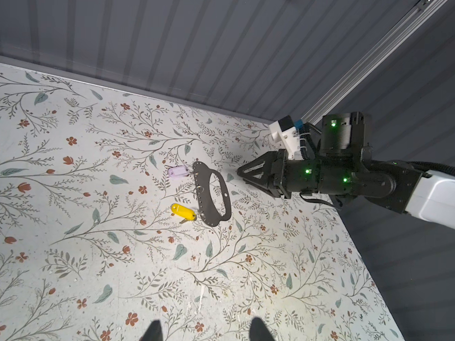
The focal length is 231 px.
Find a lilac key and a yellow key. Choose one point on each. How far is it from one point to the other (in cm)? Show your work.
Lilac key: pixel (178, 171), depth ≈ 47.8 cm
Yellow key: pixel (183, 211), depth ≈ 44.1 cm
Offset across the image ≈ 7.6 cm
Depth offset = 47.8 - 44.1 = 3.7 cm
Total distance = √(offset across the image² + depth offset²) = √(7.6² + 3.7²) = 8.5 cm
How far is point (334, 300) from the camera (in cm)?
52.8
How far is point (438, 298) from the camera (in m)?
0.583
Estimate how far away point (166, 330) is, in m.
0.333
